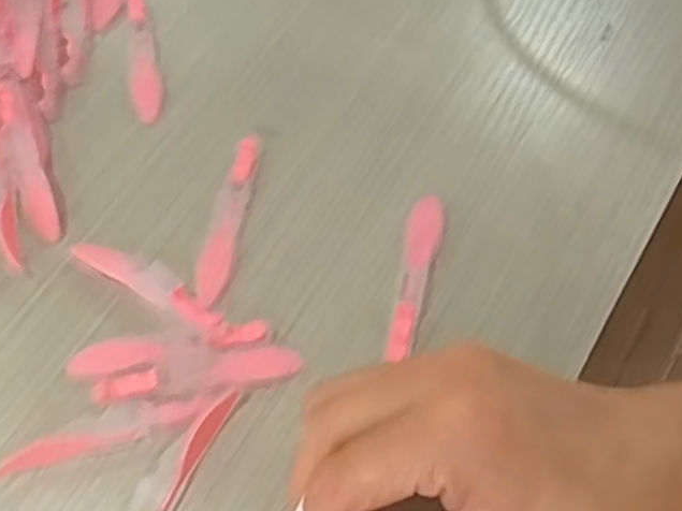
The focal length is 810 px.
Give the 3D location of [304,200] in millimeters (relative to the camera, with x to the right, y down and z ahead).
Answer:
(-16, -24, 347)

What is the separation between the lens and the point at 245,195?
346 millimetres

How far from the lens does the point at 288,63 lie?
38.2 centimetres

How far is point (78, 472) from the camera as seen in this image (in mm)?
295

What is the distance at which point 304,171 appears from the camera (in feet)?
1.158

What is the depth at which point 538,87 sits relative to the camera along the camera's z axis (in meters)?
0.367

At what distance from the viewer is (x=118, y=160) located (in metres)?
0.359

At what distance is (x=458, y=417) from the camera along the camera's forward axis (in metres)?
0.221

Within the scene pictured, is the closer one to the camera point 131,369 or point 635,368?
point 131,369

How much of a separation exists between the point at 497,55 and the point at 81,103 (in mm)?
195

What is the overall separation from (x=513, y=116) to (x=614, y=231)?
0.067 metres

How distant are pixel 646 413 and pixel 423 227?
0.120m

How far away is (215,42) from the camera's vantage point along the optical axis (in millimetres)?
390

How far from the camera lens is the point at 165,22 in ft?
1.298

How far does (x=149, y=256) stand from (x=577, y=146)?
0.619 ft

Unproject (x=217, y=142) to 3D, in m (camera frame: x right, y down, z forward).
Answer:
(-0.056, -0.051, 0.362)

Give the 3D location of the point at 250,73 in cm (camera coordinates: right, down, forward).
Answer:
(-4.3, -8.6, 38.1)

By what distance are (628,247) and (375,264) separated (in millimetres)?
101

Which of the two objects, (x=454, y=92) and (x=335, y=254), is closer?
(x=335, y=254)

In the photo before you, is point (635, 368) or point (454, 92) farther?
point (635, 368)

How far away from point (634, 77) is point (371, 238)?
0.481 feet

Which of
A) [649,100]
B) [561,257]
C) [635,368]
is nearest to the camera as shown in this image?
[561,257]

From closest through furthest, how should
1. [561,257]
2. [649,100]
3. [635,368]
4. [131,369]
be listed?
[131,369] → [561,257] → [649,100] → [635,368]
